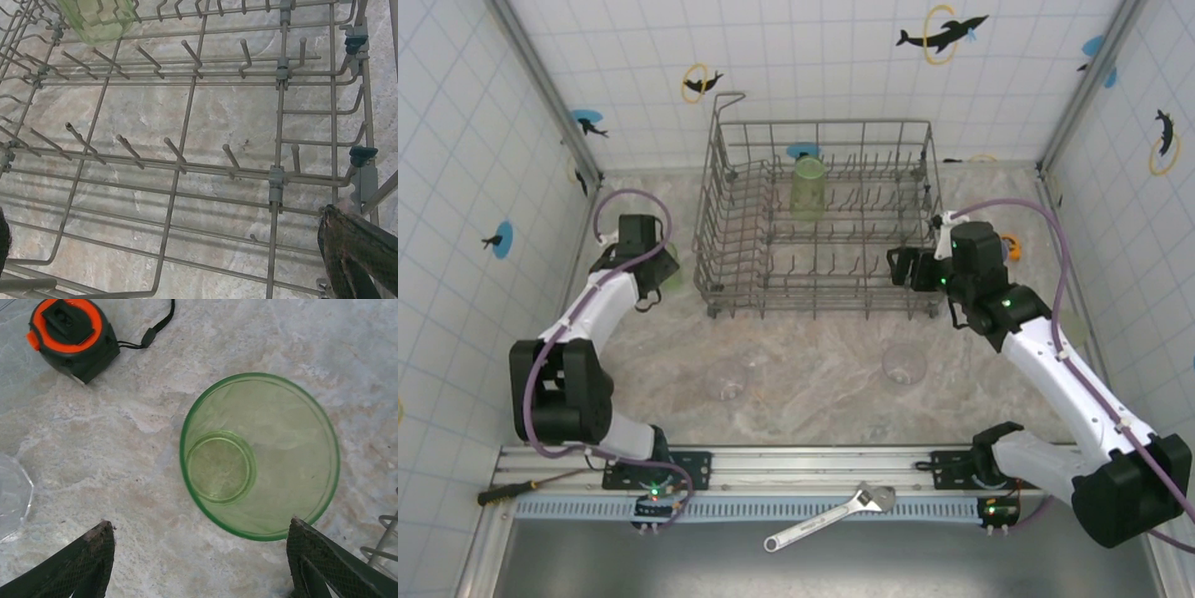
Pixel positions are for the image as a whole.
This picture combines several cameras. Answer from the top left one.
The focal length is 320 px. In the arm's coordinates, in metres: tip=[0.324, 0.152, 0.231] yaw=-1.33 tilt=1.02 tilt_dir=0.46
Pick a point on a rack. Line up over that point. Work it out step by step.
Rack: pixel (276, 179)
Going straight down, the gripper lands at: (250, 269)
Offset right in the image ≈ 0.034 m
Offset up in the image ≈ 0.063 m
Image right, in the arm's axes = (cos(yaw), sin(yaw)) = (cos(-1.33), sin(-1.33)) = (0.238, -0.971)
Image up, in the arm's axes = (-sin(yaw), cos(yaw)) = (0.971, 0.238)
Move = offset right × image right + offset up × image up = 0.034 × (0.238, -0.971) + 0.063 × (0.971, 0.238) = (0.069, -0.018) m
Goal = tip + move = (0.324, 0.152) + (0.069, -0.018) = (0.393, 0.134) m
Distance to move = √(0.069² + (-0.018)²) = 0.071 m
Lined up before moving (within 0.02 m)? 0.071 ≥ 0.02, so no
